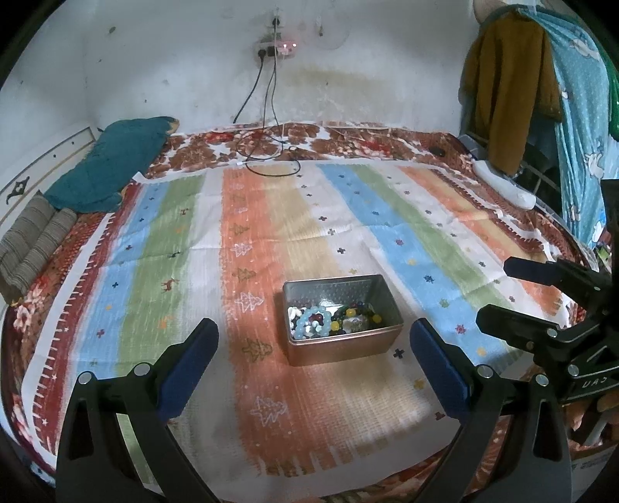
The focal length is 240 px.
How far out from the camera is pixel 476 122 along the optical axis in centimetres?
99.3

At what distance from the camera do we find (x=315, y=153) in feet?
2.85

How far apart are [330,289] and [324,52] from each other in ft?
3.53

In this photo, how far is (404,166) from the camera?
892 millimetres

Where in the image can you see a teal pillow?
(112,162)

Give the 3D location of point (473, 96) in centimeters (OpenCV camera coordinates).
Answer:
(94.1, -93.5, 92.9)

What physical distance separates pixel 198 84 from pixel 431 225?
1.08 metres

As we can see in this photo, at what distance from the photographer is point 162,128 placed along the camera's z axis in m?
0.79

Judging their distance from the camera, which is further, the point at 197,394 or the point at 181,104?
the point at 181,104

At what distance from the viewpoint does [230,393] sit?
0.24 m

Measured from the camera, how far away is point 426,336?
0.09m

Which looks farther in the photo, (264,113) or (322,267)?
(264,113)

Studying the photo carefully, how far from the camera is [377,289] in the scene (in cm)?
33.8

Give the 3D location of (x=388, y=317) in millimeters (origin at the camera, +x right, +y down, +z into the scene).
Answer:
(101, 84, 304)

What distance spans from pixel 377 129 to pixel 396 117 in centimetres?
15.7

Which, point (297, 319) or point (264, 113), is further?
point (264, 113)

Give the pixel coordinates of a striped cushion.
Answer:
(31, 240)

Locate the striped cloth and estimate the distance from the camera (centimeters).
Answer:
[271,232], 49.2 centimeters

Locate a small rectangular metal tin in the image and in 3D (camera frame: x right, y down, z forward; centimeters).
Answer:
[344,350], at (3.8, 11.6, 27.4)

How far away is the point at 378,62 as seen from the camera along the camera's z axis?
852mm

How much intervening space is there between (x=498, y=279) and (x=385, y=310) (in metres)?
0.34
